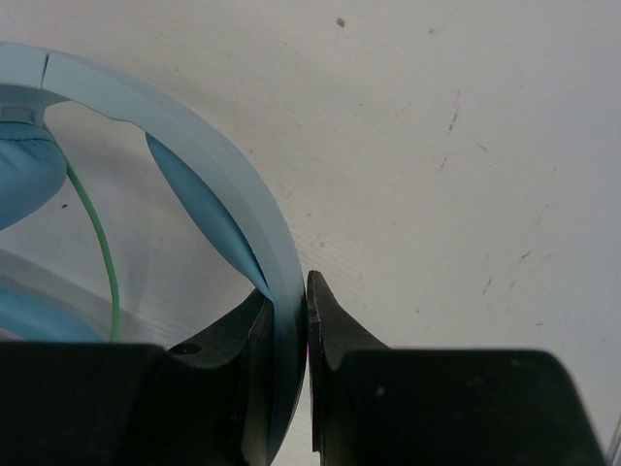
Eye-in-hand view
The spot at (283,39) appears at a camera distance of 10.1 inches.
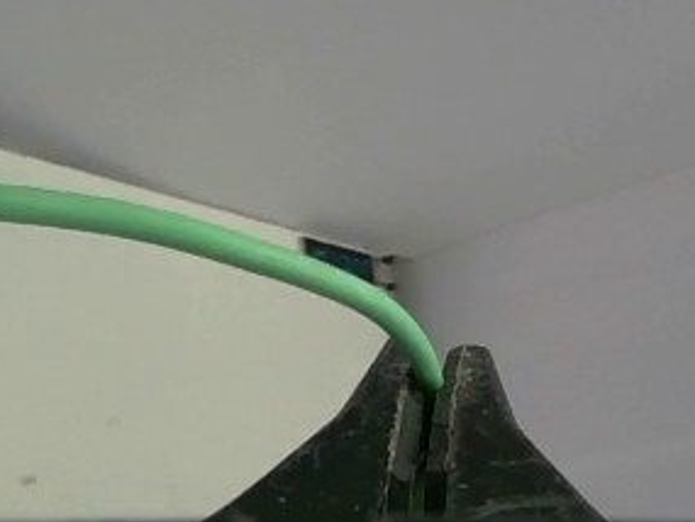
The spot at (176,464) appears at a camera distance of 27.8 inches.
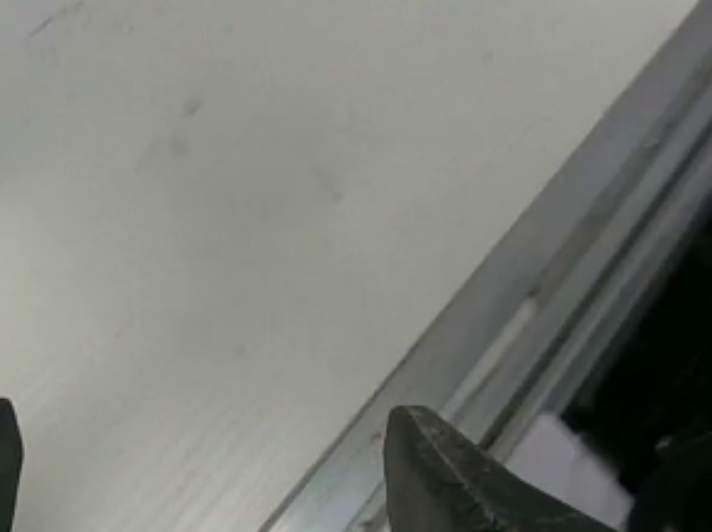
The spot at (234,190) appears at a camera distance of 12.1 inches.
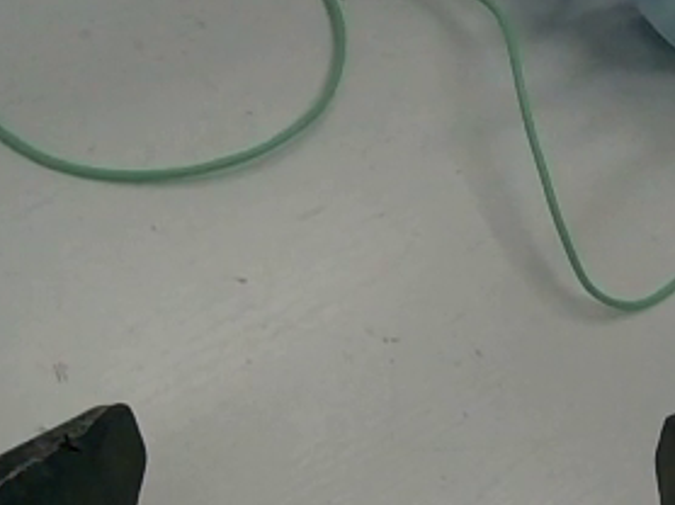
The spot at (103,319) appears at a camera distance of 12.6 inches.
